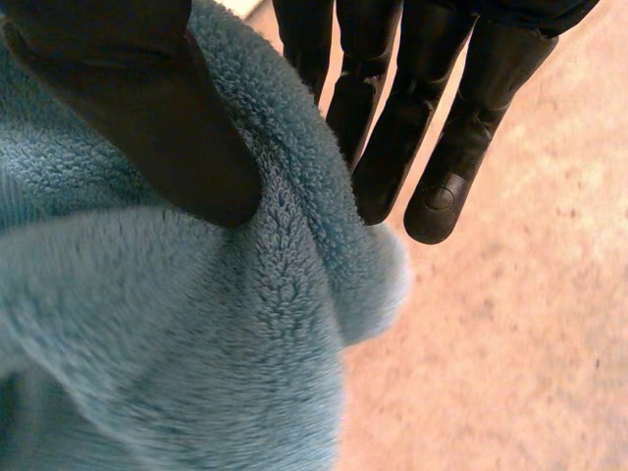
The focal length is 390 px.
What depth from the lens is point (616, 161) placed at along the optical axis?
21.15 inches

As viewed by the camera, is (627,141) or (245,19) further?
(245,19)

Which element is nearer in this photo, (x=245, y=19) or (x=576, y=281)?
(x=576, y=281)

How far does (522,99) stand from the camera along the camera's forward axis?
605 mm

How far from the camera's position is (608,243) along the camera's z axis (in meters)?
0.518

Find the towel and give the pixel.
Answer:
[148,343]

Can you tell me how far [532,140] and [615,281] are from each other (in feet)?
0.751

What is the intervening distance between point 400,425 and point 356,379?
0.090 metres

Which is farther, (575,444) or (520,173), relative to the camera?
(520,173)

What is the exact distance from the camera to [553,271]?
0.535 metres

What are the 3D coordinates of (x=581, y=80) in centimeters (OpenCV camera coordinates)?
(40.9, -22.9, 57.9)

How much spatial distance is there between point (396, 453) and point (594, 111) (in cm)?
57.8

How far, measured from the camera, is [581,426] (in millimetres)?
485

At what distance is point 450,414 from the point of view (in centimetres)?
54.2

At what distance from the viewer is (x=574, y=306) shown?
51.7cm

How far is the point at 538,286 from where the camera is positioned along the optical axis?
0.538m

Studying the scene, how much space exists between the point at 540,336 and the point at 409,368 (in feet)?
0.605

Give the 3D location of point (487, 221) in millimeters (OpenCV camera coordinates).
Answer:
(268, -17, 584)
